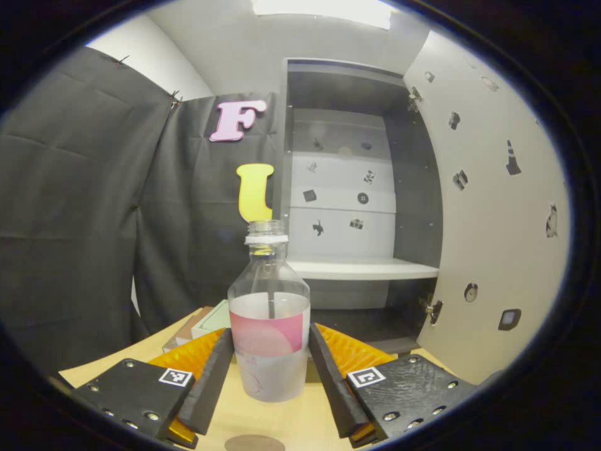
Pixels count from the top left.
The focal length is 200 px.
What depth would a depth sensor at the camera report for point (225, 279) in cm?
Roughly 86.2 cm.
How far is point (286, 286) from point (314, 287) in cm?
Roughly 52.7 cm.
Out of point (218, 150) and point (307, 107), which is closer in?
Point (307, 107).
